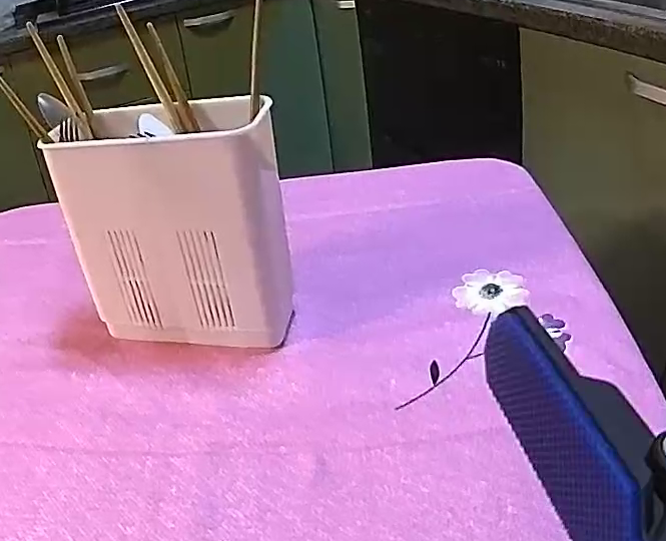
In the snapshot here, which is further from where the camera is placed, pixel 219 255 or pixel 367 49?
pixel 367 49

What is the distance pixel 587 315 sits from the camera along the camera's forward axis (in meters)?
0.400

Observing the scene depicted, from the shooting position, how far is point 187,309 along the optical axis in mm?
404

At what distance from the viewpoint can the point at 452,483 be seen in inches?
12.11

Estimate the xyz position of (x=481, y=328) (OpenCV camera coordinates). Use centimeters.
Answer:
(10.0, 4.1, 40.7)

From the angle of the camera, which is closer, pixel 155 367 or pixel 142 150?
pixel 142 150

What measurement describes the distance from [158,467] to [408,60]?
1.163 meters

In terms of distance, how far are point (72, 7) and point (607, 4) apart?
1.412 meters

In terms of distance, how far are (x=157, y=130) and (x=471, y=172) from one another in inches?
13.11

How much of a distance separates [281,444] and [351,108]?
4.781ft

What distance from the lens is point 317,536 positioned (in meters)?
0.289

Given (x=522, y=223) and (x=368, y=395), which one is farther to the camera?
(x=522, y=223)

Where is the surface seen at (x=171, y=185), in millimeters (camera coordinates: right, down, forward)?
(-93, -48, 346)

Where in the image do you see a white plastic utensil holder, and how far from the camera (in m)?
(178, 225), 0.363 m

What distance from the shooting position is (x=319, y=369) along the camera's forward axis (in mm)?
393

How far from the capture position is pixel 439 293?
446 millimetres

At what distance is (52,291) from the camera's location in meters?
0.490

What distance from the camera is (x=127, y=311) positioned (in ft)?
1.351

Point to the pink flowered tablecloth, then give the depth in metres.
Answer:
(233, 491), 0.316 metres

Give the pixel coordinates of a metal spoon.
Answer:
[55,113]
